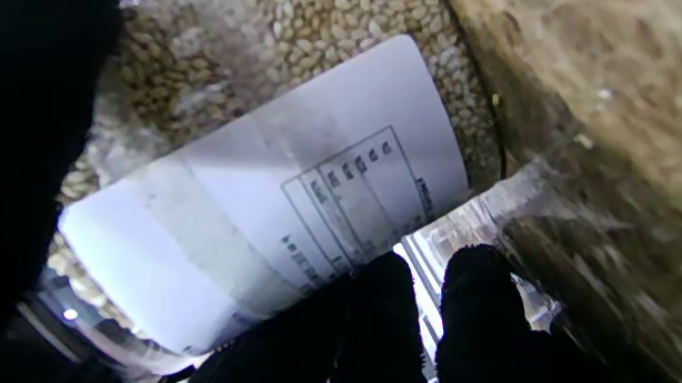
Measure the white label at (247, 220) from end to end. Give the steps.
Actual size ≈ 6.0 cm
Edges: (107, 294), (447, 117)
Size in the image = sqrt((447 - 107)^2 + (294 - 117)^2) = 383 px
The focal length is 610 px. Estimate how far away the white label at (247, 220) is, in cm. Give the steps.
Depth = focal length * actual size / size in the image = 610 * 6.0 / 383 = 9.6 cm
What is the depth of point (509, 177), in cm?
11.9
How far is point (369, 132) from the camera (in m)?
0.094
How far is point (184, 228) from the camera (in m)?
0.092
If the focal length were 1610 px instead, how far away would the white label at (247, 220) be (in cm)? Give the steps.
Depth = focal length * actual size / size in the image = 1610 * 6.0 / 383 = 25.2 cm
